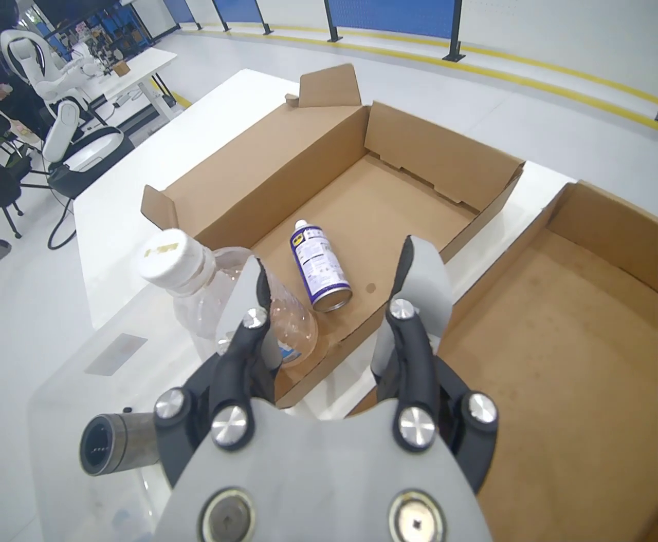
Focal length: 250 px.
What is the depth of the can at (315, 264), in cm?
26.9
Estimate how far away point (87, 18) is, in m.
3.745
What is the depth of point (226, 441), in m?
0.053
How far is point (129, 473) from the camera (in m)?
0.241
